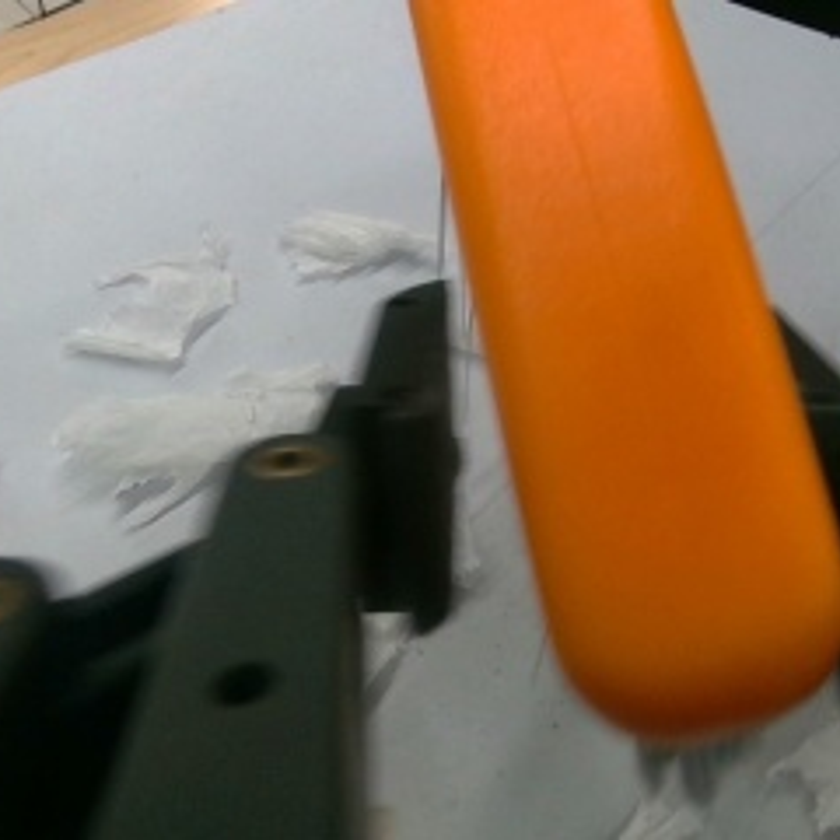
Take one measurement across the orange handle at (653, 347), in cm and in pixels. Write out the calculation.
Actual size ≈ 2.8 cm
Edges: (496, 384), (772, 320)
Apparent size = √((772 − 496)² + (384 − 320)²) = 283 px
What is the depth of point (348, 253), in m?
0.260
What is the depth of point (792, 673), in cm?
6.6
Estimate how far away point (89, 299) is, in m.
0.243
